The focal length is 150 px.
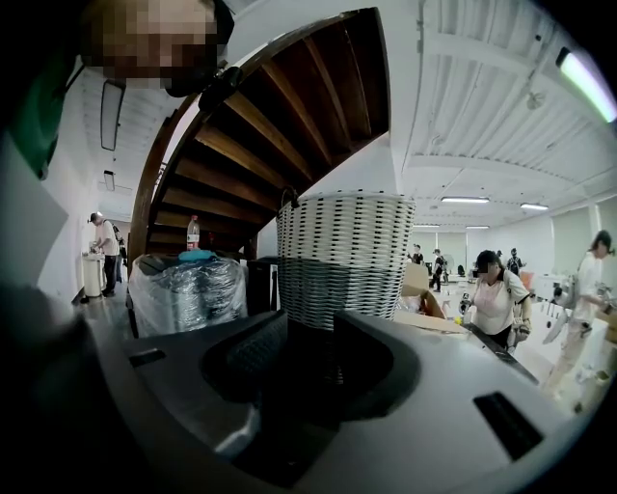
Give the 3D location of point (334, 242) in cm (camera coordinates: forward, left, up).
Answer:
(27.2, -4.4, 0.0)

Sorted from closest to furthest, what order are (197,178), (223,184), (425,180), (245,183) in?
(197,178), (223,184), (245,183), (425,180)

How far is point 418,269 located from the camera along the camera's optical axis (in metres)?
1.183

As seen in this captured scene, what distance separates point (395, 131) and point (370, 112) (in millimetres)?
324

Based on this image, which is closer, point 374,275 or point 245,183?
point 374,275

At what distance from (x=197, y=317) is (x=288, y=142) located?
1381mm

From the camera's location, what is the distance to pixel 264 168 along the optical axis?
1.212m

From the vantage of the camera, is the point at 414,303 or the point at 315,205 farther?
the point at 414,303

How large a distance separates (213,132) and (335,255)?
3.646 ft

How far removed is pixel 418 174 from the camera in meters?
2.021

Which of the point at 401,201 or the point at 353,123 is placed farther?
the point at 353,123

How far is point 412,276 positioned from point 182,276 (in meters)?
1.617

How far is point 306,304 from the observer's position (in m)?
0.305

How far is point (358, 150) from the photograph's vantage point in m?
1.425

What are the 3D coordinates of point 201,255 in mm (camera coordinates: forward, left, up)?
(623, 538, -62)

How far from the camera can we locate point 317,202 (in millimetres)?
284

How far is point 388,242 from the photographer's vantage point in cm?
25.0

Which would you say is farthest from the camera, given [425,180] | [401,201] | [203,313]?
[425,180]

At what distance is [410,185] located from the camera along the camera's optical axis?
97.93 inches

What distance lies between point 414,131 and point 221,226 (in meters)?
2.338

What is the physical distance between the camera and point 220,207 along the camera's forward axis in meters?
1.306

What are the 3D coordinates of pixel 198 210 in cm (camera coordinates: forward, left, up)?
(112.9, 103.5, 29.3)

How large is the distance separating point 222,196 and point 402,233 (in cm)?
152.9
